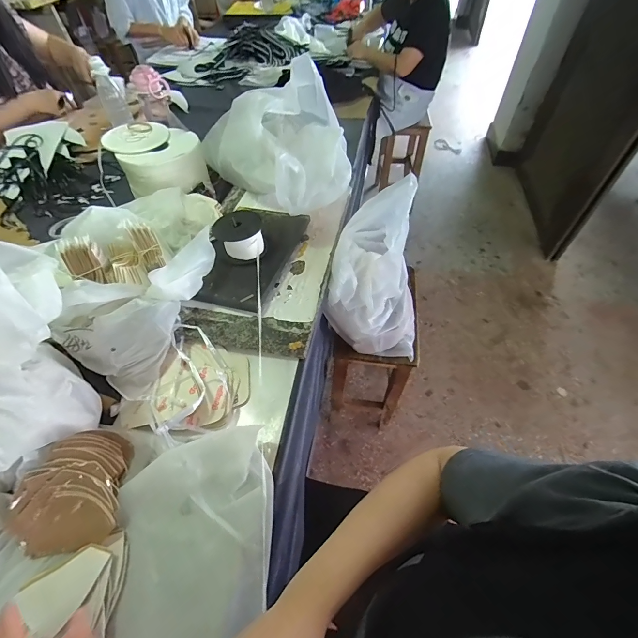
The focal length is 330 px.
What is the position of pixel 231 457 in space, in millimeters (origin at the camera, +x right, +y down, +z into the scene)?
(-112, 177, 423)

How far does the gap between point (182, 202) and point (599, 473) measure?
2.422 ft

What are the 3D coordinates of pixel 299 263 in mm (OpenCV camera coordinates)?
(-39, -113, 664)

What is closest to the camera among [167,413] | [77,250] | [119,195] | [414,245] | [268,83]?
[167,413]

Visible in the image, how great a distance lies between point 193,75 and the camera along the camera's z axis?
145.2 cm

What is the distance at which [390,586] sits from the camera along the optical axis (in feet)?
1.31

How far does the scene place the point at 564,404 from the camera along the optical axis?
1.32m

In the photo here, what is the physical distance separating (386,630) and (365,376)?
100.7cm

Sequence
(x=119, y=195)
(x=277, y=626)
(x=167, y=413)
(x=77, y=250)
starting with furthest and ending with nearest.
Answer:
(x=119, y=195), (x=77, y=250), (x=167, y=413), (x=277, y=626)

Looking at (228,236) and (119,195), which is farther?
(119,195)

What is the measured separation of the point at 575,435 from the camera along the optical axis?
124.6 centimetres

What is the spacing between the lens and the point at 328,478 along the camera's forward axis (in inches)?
43.55

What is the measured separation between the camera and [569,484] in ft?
0.69

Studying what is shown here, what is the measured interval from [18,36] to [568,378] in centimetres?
234.7

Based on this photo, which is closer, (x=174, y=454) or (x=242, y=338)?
(x=174, y=454)

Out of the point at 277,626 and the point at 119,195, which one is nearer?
the point at 277,626

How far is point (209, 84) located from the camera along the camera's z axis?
1417 millimetres

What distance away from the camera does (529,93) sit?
7.085 ft

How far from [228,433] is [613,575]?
1.234ft

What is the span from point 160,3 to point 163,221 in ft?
5.50

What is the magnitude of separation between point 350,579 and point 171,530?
22.9cm

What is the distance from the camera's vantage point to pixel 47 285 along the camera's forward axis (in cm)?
39.2

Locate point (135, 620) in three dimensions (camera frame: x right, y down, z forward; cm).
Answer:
(-19.2, 31.5, 34.5)
